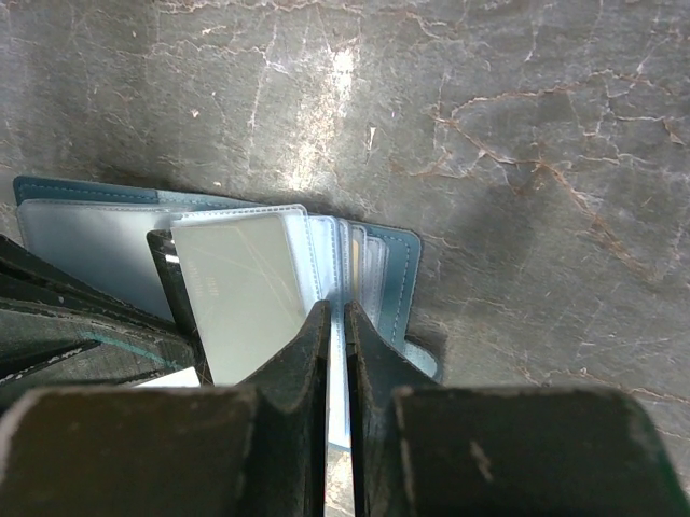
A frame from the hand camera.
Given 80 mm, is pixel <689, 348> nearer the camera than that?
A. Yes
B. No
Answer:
B.
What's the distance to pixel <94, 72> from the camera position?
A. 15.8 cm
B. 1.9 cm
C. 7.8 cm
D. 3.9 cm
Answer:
A.
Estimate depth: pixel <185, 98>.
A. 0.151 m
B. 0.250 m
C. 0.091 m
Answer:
A.
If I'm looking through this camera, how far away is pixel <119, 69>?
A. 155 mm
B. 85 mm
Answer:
A.
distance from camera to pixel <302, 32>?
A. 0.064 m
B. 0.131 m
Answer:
B.
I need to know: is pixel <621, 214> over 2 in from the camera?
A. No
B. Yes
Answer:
B.
